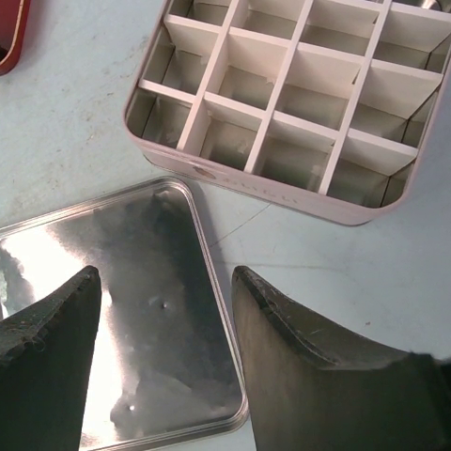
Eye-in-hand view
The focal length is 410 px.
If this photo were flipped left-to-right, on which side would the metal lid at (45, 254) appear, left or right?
Right.
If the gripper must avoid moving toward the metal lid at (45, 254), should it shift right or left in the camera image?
Right.
